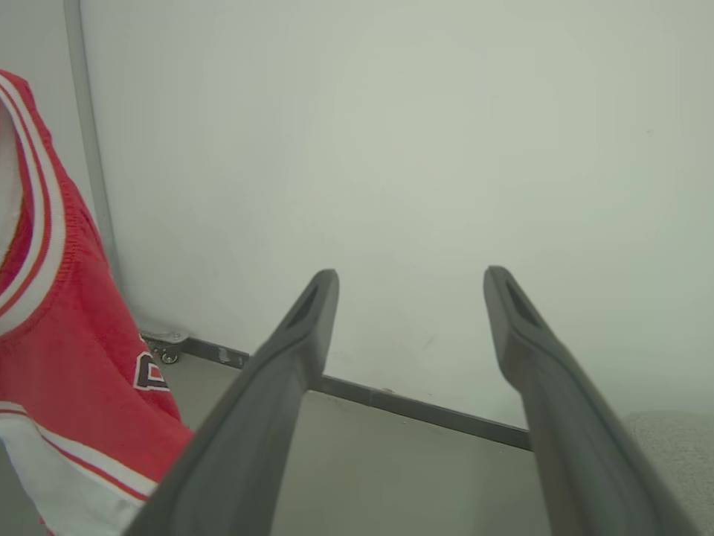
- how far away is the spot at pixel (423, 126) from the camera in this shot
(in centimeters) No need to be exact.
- 59 centimeters
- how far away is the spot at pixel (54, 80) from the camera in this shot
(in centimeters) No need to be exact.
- 77 centimeters
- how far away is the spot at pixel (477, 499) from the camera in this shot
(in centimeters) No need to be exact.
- 61 centimeters
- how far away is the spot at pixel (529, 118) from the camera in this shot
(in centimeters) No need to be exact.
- 52 centimeters
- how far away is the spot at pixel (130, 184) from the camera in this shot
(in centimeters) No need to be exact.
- 85 centimeters
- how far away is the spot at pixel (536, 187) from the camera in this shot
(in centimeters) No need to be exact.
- 55 centimeters
